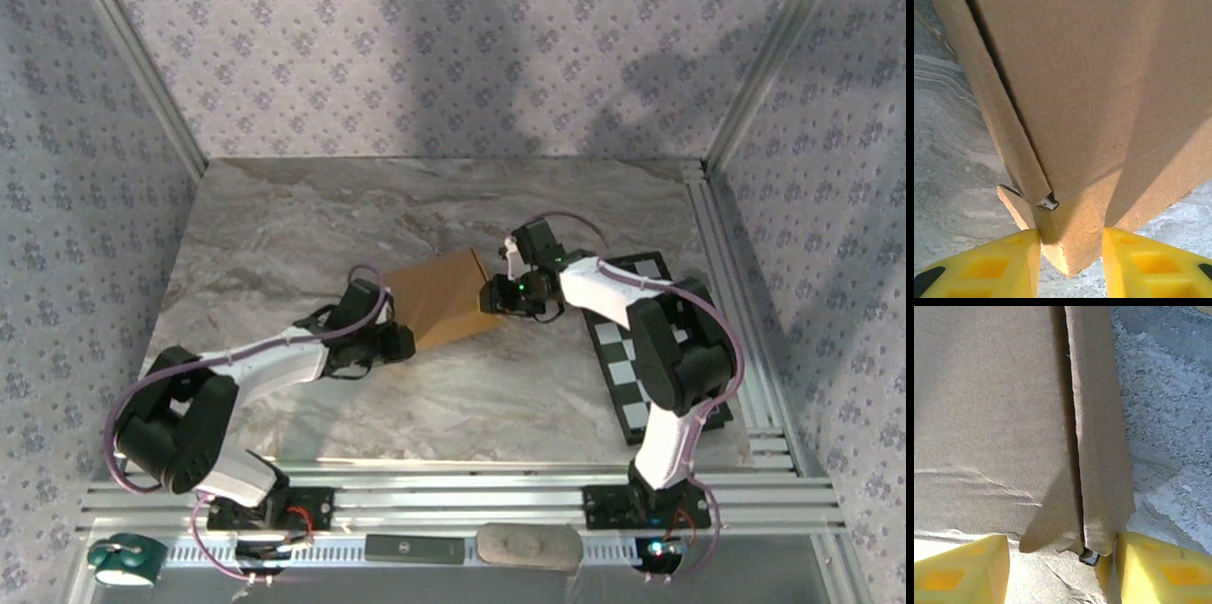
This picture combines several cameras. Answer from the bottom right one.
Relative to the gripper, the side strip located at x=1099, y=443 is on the right.
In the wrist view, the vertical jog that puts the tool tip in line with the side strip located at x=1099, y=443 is 3.2 cm up.
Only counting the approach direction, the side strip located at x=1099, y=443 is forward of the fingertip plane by 1.1 cm.
